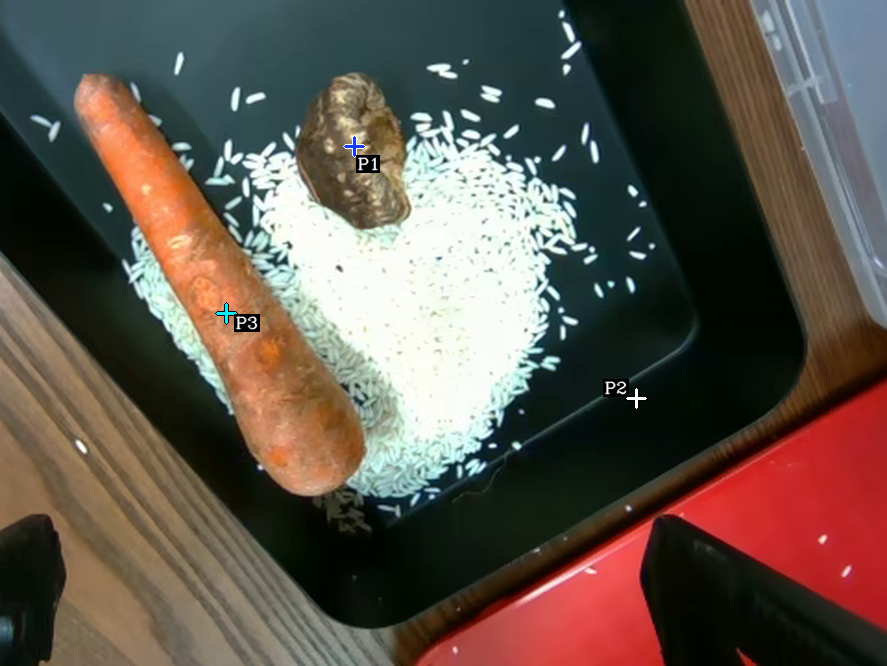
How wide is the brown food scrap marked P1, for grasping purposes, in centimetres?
3
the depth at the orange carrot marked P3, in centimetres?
18
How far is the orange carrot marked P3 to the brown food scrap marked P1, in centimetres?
6
